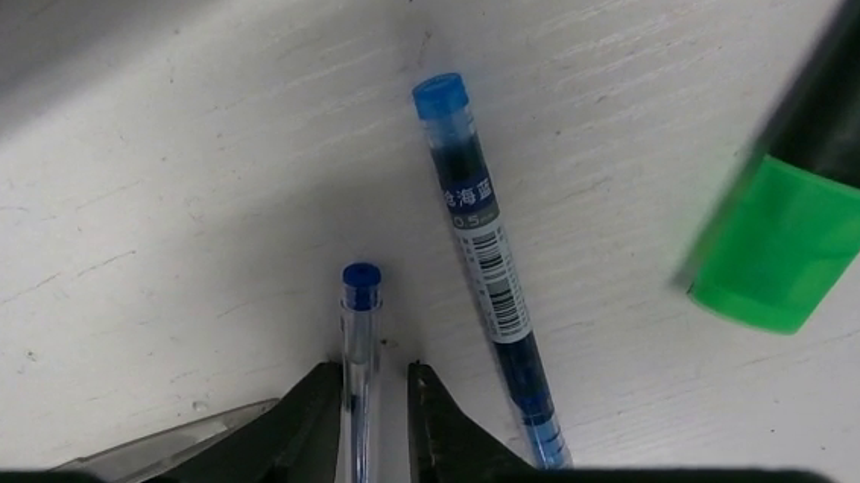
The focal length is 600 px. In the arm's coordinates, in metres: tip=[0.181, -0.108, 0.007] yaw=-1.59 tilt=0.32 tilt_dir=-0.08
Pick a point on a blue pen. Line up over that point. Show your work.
Blue pen: pixel (441, 99)
Going straight down, the gripper lands at: (372, 376)
Error right in the image ≈ 0.014 m
Error up in the image ≈ 0.068 m
Image right, in the arm's axes = (cos(yaw), sin(yaw)) = (cos(-1.59), sin(-1.59)) = (-0.019, -1.000)
Image up, in the arm's axes = (-sin(yaw), cos(yaw)) = (1.000, -0.019)
Move = error right · image right + error up · image up = 0.014 · (-0.019, -1.000) + 0.068 · (1.000, -0.019) = (0.068, -0.015) m
New position = tip + move = (0.181, -0.108) + (0.068, -0.015) = (0.249, -0.123) m
Length of the move = √(0.068² + (-0.015)²) = 0.070 m
Already lined up (within 0.02 m)? 0.070 ≥ 0.02, so no
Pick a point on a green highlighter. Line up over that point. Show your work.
Green highlighter: pixel (812, 201)
Going straight down, the gripper lands at: (372, 376)
Error right in the image ≈ 0.080 m
Error up in the image ≈ 0.054 m
Image right, in the arm's axes = (cos(yaw), sin(yaw)) = (cos(-1.59), sin(-1.59)) = (-0.019, -1.000)
Image up, in the arm's axes = (-sin(yaw), cos(yaw)) = (1.000, -0.019)
Move = error right · image right + error up · image up = 0.080 · (-0.019, -1.000) + 0.054 · (1.000, -0.019) = (0.052, -0.081) m
New position = tip + move = (0.181, -0.108) + (0.052, -0.081) = (0.233, -0.189) m
Length of the move = √(0.052² + (-0.081)²) = 0.096 m
Already lined up (within 0.02 m)? 0.096 ≥ 0.02, so no
